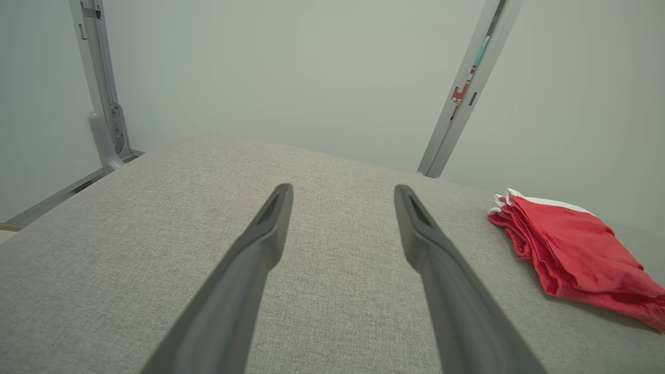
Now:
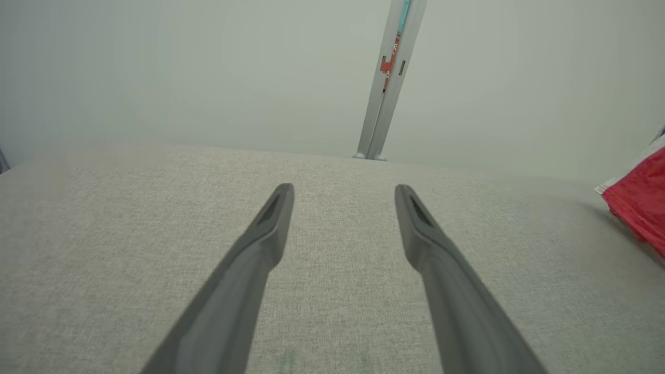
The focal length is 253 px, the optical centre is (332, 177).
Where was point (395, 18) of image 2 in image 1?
[472, 54]
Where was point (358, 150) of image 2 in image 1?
[418, 170]
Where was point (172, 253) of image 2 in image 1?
[295, 222]
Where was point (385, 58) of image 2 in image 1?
[458, 89]
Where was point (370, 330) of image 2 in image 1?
hidden
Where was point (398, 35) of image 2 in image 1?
[474, 67]
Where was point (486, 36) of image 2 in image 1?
[562, 76]
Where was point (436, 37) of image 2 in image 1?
[510, 73]
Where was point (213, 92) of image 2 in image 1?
[300, 104]
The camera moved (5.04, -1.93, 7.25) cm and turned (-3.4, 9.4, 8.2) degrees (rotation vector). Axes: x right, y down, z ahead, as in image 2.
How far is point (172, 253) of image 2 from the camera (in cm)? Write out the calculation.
Match in image 1: (295, 222)
Lens distortion: small
With the camera's turn undone = (295, 222) rotated by (3.4, -9.4, -8.2) degrees = (258, 216)
Parallax in x = 258 - 172 = 86 px
Pixels from centre = 258 - 332 = -74 px
Depth = (focal length * move right - pixels from centre * move ahead) / parallax = (253 * 5.04 - (-74) * 7.25) / 86 = (1275.12 - (-536.5)) / 86 = 1811.62 / 86 = 21.1 cm
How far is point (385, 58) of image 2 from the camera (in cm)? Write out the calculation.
Match in image 1: (458, 89)
Lens distortion: small
With the camera's turn undone = (458, 89) rotated by (3.4, -9.4, -8.2) degrees = (398, 64)
Parallax in x = 398 - 385 = 13 px
Pixels from centre = 398 - 332 = 66 px
Depth = (focal length * move right - pixels from centre * move ahead) / parallax = (253 * 5.04 - 66 * 7.25) / 13 = (1275.12 - 478.5) / 13 = 796.62 / 13 = 61.3 cm
